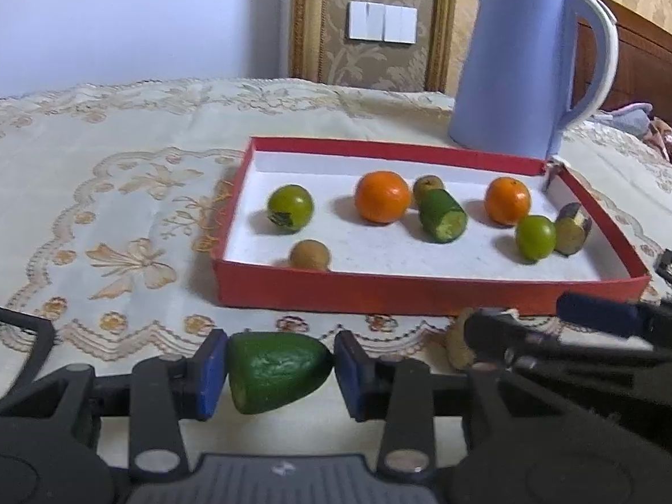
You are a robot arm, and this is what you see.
<question>If a zoomed-in crop is centered on the small green round fruit at (290, 206) and I want it on the blue kettle instead, which way do I slide the crop, right or left?
a. left
b. right</question>
<answer>b</answer>
<question>If the small green round fruit at (290, 206) is towed to the right on screen, is it being pulled toward the blue kettle?
a. yes
b. no</question>
<answer>a</answer>
<question>If the photo is rotated 90 degrees clockwise, which ends up farther left: the blue kettle or the small green round fruit at (290, 206)?
a. the small green round fruit
b. the blue kettle</question>
<answer>a</answer>
